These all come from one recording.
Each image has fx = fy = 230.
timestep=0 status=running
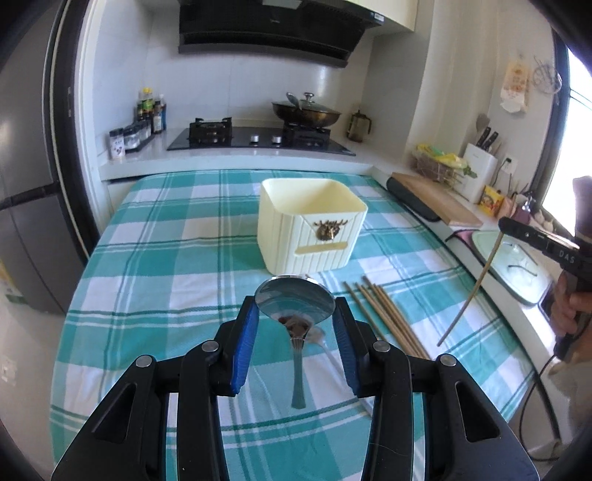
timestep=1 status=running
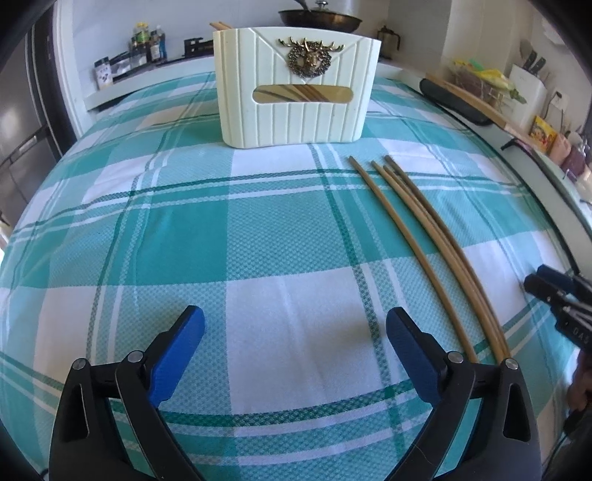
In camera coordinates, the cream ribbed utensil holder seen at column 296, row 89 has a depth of 17.2 centimetres.
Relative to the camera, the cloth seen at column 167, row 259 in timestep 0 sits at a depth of 36.8 centimetres.
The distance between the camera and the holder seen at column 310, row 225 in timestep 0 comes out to 32.6 centimetres.
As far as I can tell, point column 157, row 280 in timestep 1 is 12.3 centimetres from the camera.
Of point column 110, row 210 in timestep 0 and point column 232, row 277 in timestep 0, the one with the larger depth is point column 110, row 210 in timestep 0.
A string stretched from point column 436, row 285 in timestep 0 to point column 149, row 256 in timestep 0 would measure 58.2 centimetres.
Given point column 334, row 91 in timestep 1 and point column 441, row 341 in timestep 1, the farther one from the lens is point column 334, row 91 in timestep 1.
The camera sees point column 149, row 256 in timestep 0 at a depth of 36.4 centimetres.
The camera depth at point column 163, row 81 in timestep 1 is 44.1 centimetres.
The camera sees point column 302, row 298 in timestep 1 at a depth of 12.4 centimetres.
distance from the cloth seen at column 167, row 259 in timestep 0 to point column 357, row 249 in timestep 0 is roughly 38.2 centimetres
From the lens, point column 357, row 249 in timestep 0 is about 47.7 centimetres away.
